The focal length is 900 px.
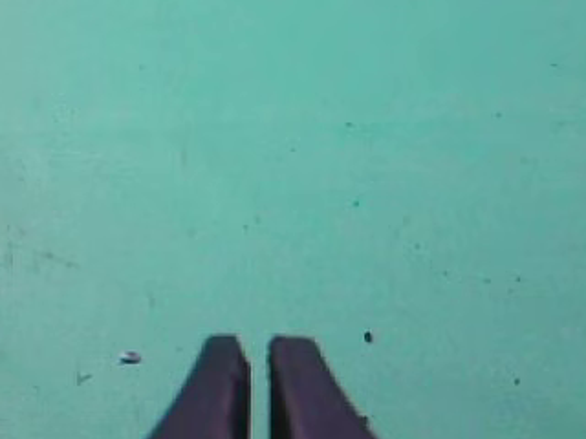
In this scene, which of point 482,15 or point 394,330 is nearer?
point 394,330

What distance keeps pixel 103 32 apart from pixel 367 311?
192 millimetres

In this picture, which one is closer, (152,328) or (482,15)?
(152,328)

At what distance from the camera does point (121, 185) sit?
0.323m

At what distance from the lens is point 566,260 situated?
0.995ft

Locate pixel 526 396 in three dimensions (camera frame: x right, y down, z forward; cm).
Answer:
(6.7, 5.0, 26.7)

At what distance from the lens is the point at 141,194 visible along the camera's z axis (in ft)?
1.051

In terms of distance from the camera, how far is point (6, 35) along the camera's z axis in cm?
39.4

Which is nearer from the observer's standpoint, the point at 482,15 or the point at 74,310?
the point at 74,310

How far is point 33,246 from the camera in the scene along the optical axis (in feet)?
0.996

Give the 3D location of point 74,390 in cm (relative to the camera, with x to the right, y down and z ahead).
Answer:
(-6.4, 5.0, 26.4)

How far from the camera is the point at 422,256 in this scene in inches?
11.93

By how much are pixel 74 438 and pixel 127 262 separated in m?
0.064

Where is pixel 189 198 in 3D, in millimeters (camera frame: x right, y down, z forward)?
(-37, -7, 319)

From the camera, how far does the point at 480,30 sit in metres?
0.400

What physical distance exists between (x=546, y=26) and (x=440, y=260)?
155 millimetres

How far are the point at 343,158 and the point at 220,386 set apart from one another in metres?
0.243

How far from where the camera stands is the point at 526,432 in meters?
0.259

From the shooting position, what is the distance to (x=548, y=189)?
32.7 cm

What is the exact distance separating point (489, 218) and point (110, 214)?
0.132 meters

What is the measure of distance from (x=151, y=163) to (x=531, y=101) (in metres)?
0.154
